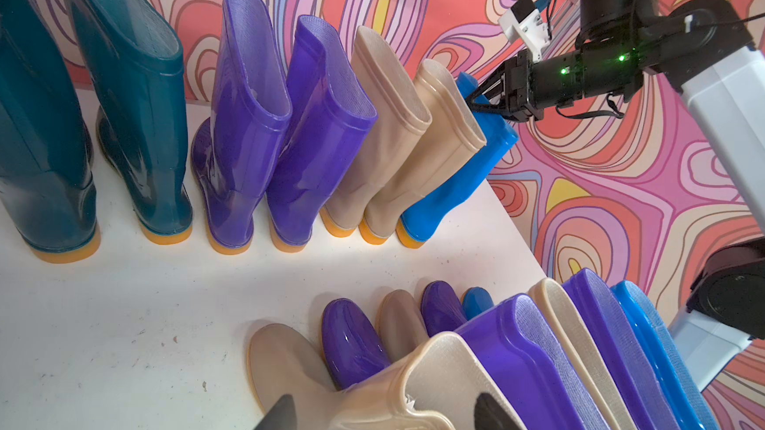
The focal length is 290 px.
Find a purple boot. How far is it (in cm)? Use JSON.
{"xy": [335, 115], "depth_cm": 27.6}
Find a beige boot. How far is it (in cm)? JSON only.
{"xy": [452, 140], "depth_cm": 39.2}
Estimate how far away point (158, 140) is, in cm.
26.3
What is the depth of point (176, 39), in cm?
22.0
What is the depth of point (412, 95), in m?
0.351
